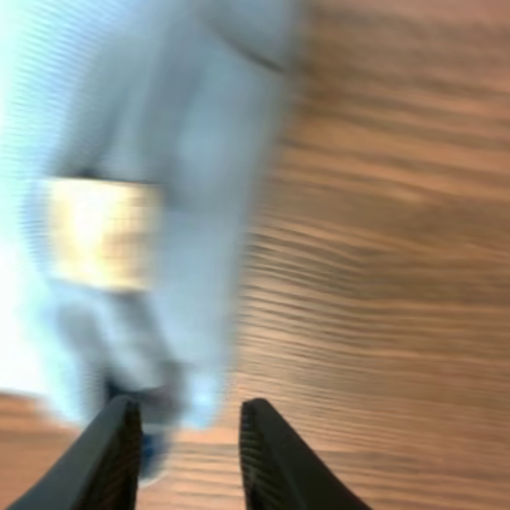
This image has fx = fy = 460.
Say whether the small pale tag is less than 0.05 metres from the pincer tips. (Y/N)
N

